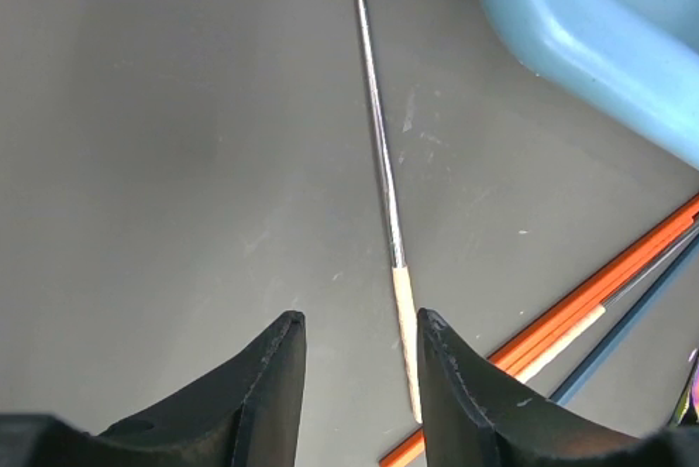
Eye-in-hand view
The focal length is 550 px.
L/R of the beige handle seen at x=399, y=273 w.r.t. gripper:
Right.
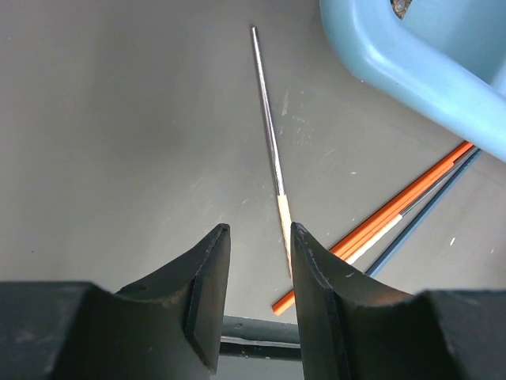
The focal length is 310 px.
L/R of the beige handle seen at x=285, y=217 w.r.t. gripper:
Right.
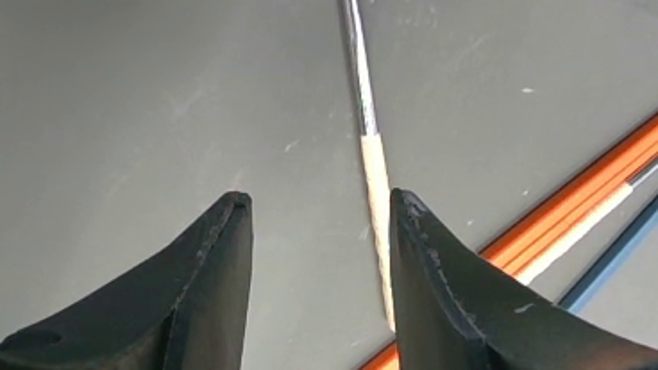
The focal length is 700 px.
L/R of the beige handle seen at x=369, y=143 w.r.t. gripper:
Right.
